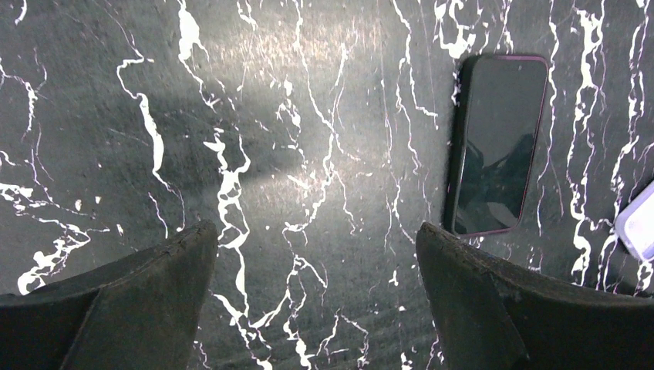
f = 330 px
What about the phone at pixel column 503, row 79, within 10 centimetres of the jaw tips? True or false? False.
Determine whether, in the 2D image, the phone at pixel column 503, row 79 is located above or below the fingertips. Above.
